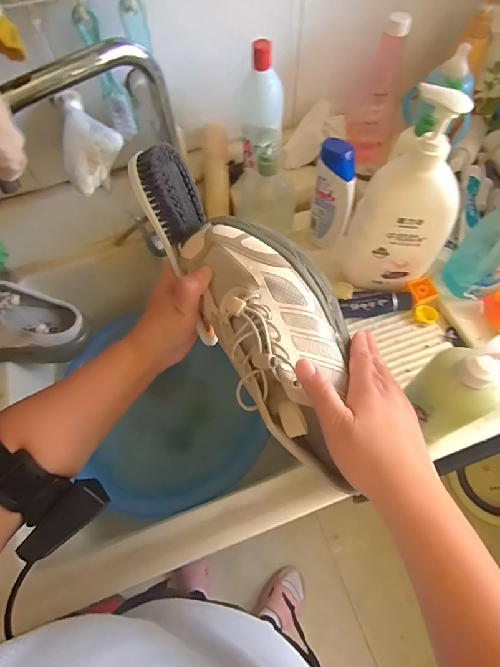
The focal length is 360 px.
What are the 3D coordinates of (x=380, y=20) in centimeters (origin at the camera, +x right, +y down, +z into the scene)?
(19.8, -47.4, 55.0)

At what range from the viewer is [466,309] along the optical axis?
1.682ft

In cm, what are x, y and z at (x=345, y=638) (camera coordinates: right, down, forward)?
(27.3, 86.9, 103.8)

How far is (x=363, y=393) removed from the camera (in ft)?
0.857

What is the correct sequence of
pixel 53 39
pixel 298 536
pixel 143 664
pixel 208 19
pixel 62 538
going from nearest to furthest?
pixel 143 664 → pixel 62 538 → pixel 53 39 → pixel 208 19 → pixel 298 536

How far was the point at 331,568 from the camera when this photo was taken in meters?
1.119

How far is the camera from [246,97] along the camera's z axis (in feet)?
1.655

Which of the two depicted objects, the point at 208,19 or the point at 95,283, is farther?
the point at 95,283

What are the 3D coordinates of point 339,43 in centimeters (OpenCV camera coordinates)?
(13.9, -45.0, 56.5)

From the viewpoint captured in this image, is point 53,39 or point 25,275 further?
point 25,275

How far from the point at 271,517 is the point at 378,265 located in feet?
1.159

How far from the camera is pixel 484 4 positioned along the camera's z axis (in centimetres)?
53.8

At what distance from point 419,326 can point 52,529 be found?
487 mm

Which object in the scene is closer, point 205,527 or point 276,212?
point 205,527

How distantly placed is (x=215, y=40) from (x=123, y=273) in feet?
1.235

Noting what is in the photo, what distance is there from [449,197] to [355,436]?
12.40 inches

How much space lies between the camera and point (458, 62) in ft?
1.600

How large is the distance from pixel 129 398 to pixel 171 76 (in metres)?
0.451

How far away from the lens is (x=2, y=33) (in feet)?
0.947

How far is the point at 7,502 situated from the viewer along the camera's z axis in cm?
27.3

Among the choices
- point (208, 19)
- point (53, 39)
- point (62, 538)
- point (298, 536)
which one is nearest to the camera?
point (62, 538)

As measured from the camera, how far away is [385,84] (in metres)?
0.550

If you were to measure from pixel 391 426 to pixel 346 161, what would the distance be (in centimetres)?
36.4
